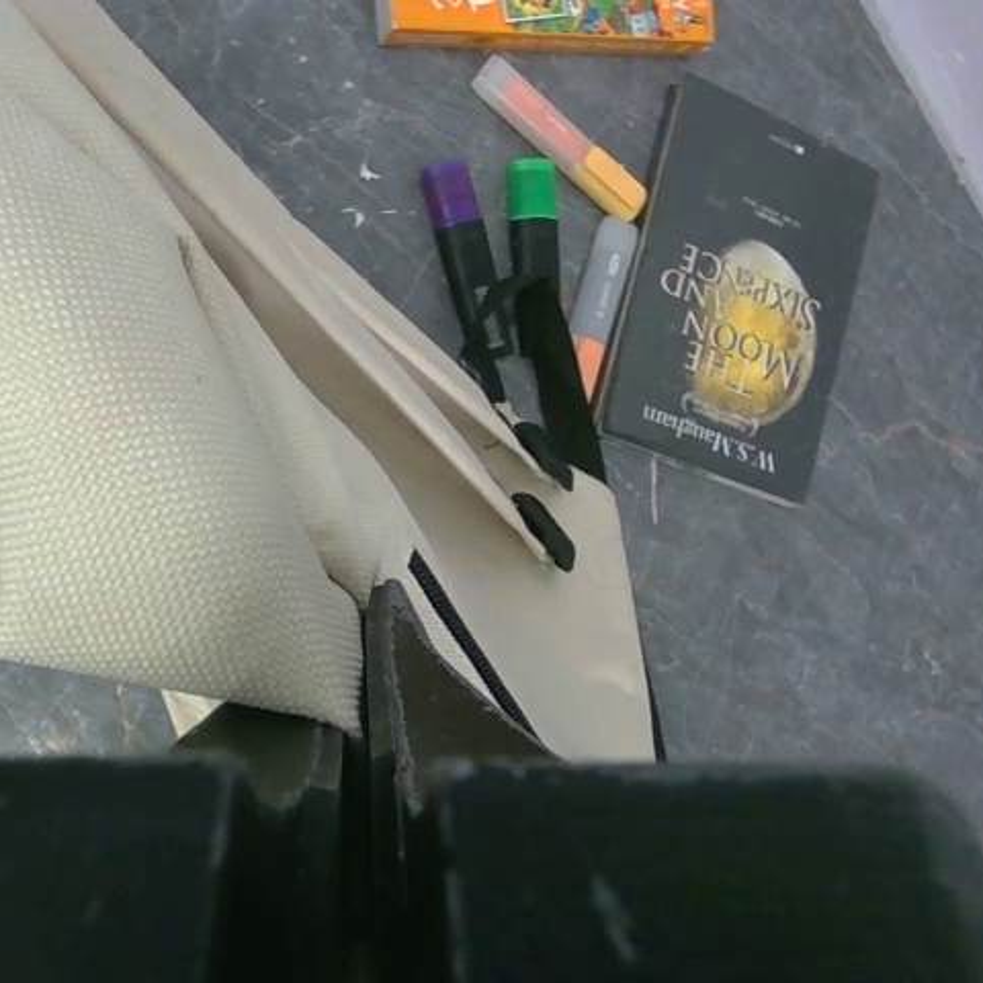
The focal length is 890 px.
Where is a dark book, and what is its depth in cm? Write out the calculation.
Pixel: (728, 343)
Edges: (697, 470), (779, 121)
Apparent size = sqrt((779 - 697)**2 + (470 - 121)**2) = 359 px
Physical size ~ 21.6 cm
Depth = focal length * physical size / apparent size = 890 * 21.6 / 359 = 53.5 cm
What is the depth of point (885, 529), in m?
0.574
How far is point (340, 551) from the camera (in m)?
0.129
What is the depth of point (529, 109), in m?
0.475
